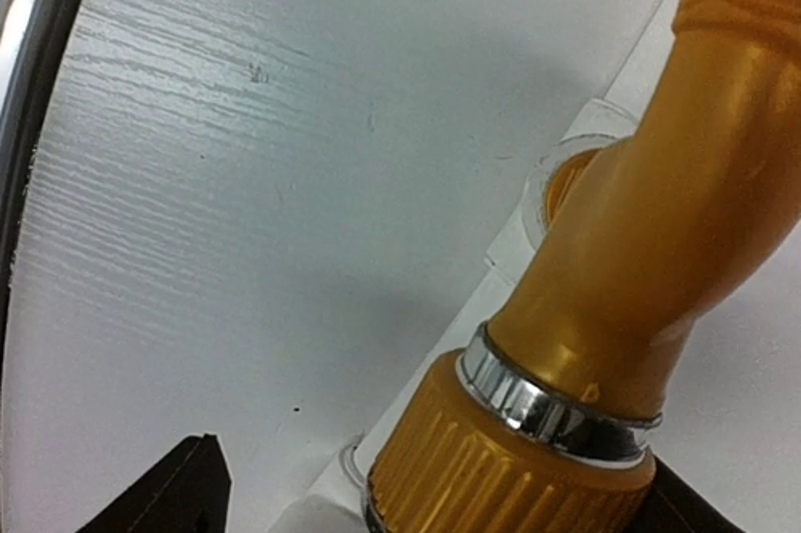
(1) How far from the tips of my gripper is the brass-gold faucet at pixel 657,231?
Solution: around 2.5 in
